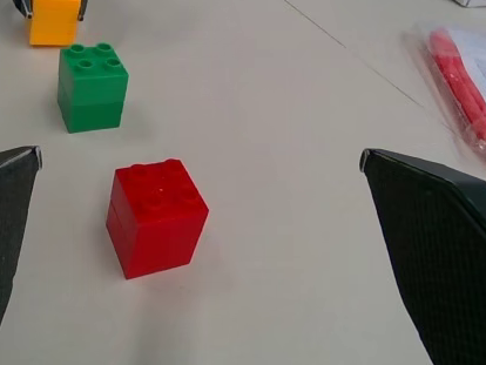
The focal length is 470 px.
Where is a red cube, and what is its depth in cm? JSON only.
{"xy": [157, 218], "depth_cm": 18.1}
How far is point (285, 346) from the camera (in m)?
0.191
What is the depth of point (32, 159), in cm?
9.5
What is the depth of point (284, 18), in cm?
45.8
